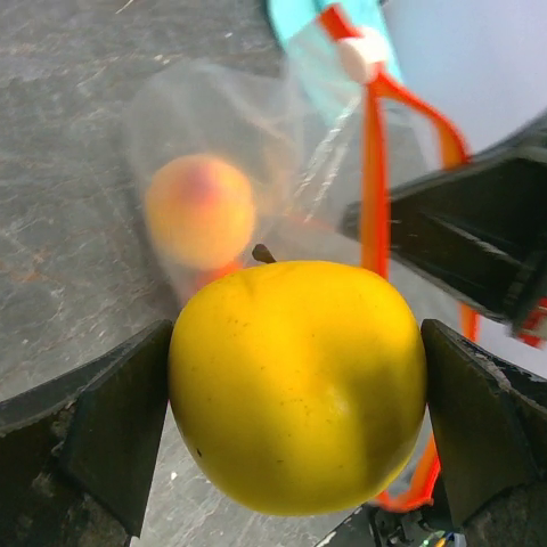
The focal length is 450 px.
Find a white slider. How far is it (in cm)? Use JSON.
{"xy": [361, 54], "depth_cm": 13.8}
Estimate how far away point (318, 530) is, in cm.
42.7
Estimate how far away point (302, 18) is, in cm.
59.2
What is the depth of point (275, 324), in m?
0.11
